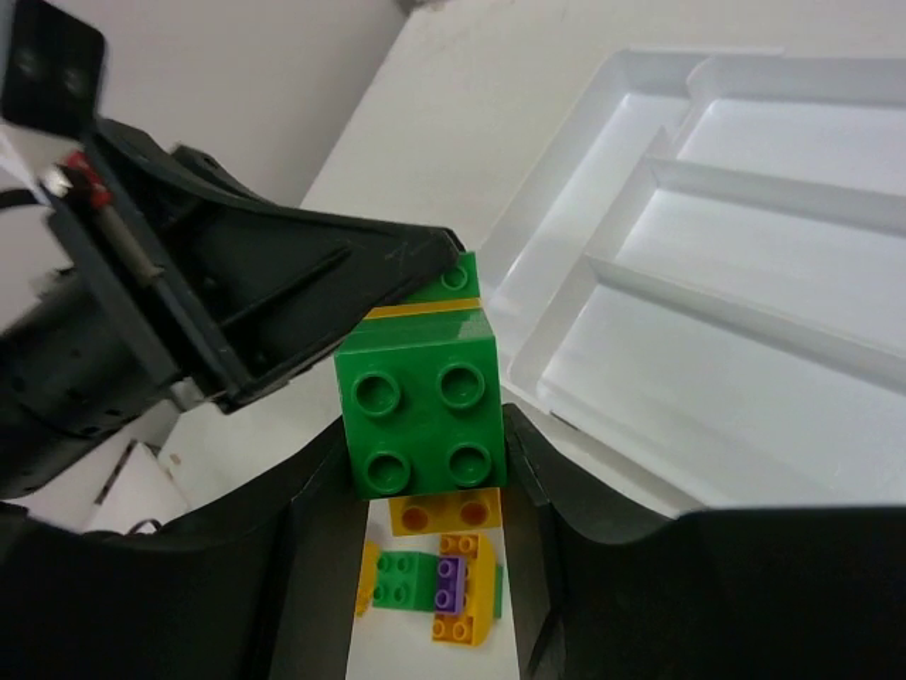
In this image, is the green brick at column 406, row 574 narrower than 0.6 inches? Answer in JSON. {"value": false}
